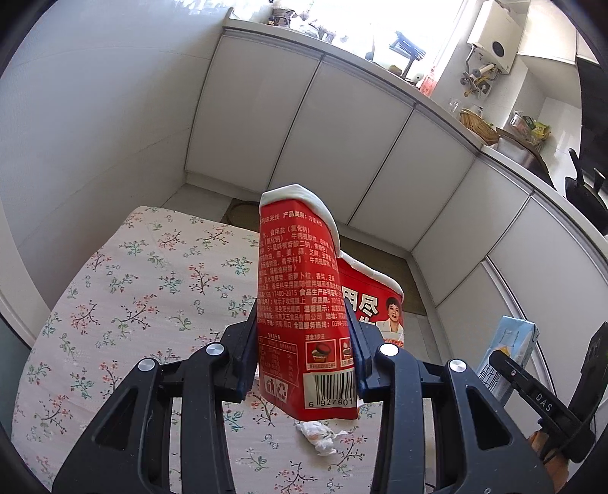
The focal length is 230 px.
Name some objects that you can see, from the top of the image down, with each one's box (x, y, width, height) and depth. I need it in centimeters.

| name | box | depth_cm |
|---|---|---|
| wicker basket | [460, 109, 39, 37] | 78.4 |
| brown floor mat | [221, 199, 205, 116] | 96.6 |
| crumpled white tissue | [295, 421, 53, 35] | 22.0 |

